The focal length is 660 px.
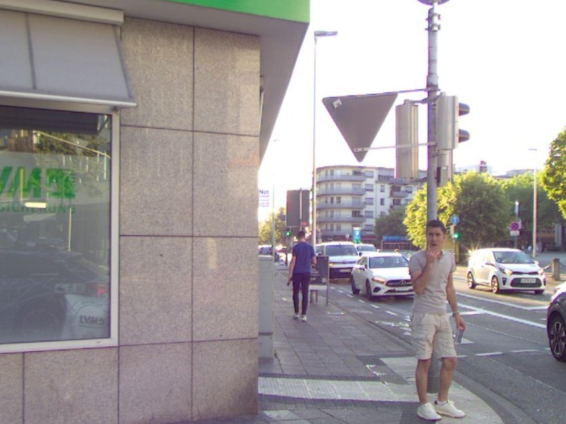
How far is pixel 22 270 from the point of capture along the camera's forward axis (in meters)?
4.89

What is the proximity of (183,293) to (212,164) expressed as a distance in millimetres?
1101

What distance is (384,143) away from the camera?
7319 millimetres

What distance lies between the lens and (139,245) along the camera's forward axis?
209 inches

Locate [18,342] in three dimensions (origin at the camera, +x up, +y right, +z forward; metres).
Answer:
(-0.95, -2.01, 4.83)

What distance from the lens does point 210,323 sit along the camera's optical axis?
5.58 meters

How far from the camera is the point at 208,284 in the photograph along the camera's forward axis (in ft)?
18.3

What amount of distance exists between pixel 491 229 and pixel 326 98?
48.9 m

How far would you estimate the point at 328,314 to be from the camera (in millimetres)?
14402

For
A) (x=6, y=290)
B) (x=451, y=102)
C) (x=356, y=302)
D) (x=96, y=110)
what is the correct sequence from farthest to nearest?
(x=356, y=302) → (x=451, y=102) → (x=96, y=110) → (x=6, y=290)

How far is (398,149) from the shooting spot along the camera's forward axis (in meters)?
7.48

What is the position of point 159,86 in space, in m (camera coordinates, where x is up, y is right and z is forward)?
(1.00, -1.04, 5.46)

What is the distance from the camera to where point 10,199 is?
16.0ft

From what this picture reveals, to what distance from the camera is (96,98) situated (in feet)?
14.9

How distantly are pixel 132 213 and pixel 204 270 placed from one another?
78 centimetres

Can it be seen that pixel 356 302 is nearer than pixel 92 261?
No

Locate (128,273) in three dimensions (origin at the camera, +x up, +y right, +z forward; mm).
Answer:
(-484, -1270, 5255)

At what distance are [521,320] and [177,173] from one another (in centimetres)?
1089

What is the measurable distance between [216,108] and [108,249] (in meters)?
1.50

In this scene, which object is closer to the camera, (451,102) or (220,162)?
(220,162)

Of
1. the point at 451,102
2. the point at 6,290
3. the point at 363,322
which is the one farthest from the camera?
the point at 363,322

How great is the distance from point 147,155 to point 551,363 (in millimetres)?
6396

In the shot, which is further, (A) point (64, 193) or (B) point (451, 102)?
(B) point (451, 102)
